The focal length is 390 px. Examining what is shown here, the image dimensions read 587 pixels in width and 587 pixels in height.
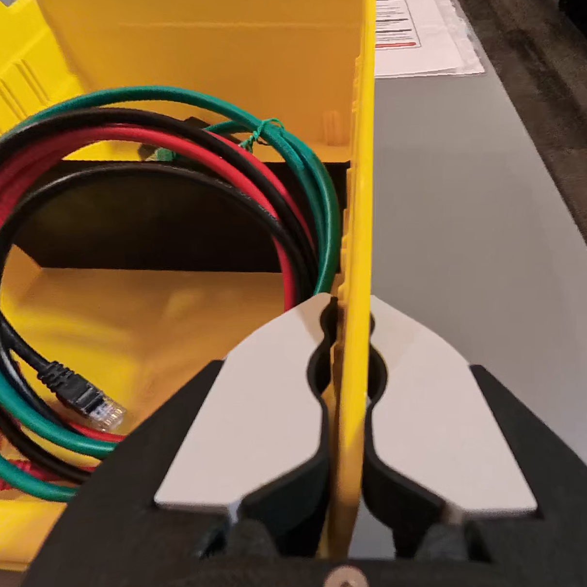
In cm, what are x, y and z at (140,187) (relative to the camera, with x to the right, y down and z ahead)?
(-6.8, -4.8, 19.7)

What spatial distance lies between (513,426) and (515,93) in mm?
1992

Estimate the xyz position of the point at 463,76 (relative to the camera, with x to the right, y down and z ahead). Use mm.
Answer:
(157, -196, 350)

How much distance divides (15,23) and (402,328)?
0.990 ft

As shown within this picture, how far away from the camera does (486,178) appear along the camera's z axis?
26.7cm

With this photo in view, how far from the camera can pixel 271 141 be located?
18.1 cm

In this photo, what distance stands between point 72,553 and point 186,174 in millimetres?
136

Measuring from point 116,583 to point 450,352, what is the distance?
0.080 meters

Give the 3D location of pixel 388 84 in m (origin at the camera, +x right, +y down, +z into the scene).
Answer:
(0.089, -0.187, 0.357)

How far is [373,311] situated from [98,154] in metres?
0.281

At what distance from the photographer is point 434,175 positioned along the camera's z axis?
0.276m

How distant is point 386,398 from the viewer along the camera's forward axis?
83 mm

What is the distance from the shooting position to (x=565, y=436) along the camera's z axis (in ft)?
0.519

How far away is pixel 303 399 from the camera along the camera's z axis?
0.084 meters

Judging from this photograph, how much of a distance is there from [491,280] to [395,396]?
6.52 inches

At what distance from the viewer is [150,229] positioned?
0.220 metres

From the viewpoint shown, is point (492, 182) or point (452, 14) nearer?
point (492, 182)

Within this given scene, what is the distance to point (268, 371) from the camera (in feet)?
0.309

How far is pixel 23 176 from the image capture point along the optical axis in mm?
194
